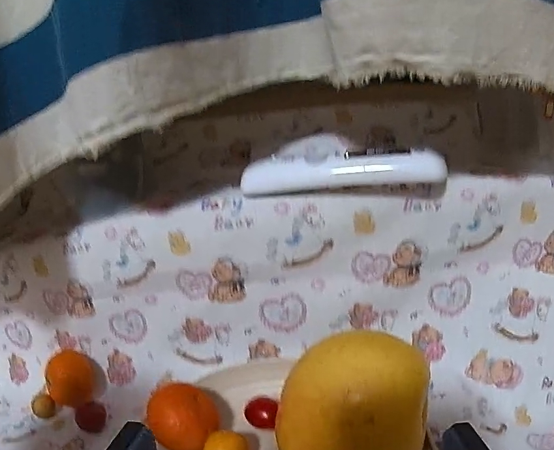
What's the camera's distance to the point at (66,15) (cm)? Reply in plain English. From where the picture was taken, the point at (66,15) is about 19.6 centimetres away.
What's the camera's distance to the point at (143,236) (cm)? Reply in plain English. From where the picture was taken, the point at (143,236) is about 28.9 centimetres away.
What's the camera's distance to the point at (60,59) (cm)? Reply in plain English. From where the picture was taken, the point at (60,59) is about 21.3 centimetres away.
What's the camera's distance to the point at (238,289) (cm)? Reply in plain English. From where the picture was taken, the point at (238,289) is about 29.7 centimetres away.
What's the camera's distance to the point at (106,126) (cm)? Reply in plain English. From where the picture was taken, the point at (106,126) is about 21.2 centimetres away.
What's the camera's distance to the point at (302,201) (cm)? Reply in plain English. From where the picture was taken, the point at (302,201) is about 27.4 centimetres away.
Let me know the depth of the point at (118,160). [cm] Reply in plain English. The photo places the point at (118,160) at a depth of 30.5 centimetres.
I'd like to know the distance between the point at (106,126) and the point at (118,160). [cm] Reply in plain English. The 3D distance between the point at (106,126) and the point at (118,160) comes to 9.9 centimetres.
